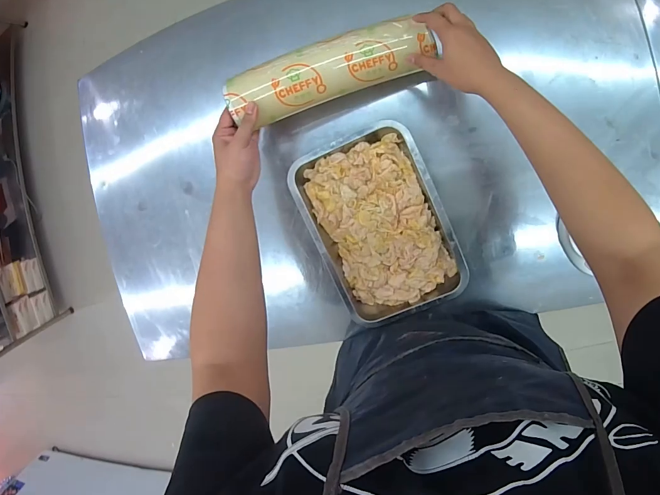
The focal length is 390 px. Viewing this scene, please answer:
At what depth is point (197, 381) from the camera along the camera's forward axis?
1.356ft

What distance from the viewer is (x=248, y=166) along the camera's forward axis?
0.545 metres

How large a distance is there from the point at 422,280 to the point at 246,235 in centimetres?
29.8

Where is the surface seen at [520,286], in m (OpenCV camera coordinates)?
(0.341, 0.063, 0.631)

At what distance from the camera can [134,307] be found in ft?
2.603

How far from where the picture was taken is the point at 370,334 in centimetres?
65.6

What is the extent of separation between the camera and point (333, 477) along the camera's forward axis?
0.695 ft

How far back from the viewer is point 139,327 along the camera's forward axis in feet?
2.622

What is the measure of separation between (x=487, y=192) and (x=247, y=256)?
408 millimetres

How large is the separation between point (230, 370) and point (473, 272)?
453mm

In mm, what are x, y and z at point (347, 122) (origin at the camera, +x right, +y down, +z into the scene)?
(28, -216, 638)

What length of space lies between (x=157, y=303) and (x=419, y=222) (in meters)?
0.565

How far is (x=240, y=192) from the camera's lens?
531 mm

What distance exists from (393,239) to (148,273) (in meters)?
0.511

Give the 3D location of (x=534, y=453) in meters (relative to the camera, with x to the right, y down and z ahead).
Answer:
(0.121, 0.118, 0.179)

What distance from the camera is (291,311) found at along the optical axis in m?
0.715

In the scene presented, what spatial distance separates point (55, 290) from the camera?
177.1 cm
